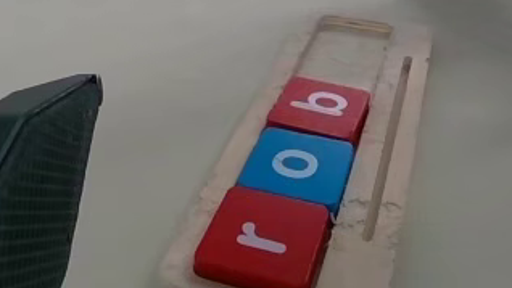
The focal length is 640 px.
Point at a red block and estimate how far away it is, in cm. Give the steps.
Position in the image: (263, 243)
Endpoints: (208, 228), (322, 257)
Apparent size = sqrt((322 - 208)^2 + (257 - 228)^2) = 118 px
True size ≈ 3.0 cm
Distance from the camera = focal length * true size / apparent size = 640 * 3.0 / 118 = 16.3 cm
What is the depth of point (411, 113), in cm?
22.0
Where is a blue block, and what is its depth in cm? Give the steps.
Position in the image: (301, 166)
Endpoints: (253, 151), (345, 180)
Apparent size = sqrt((345 - 253)^2 + (180 - 151)^2) = 96 px
True size ≈ 2.9 cm
Distance from the camera = focal length * true size / apparent size = 640 * 2.9 / 96 = 19.3 cm
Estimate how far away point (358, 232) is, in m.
0.171
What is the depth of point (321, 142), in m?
0.196
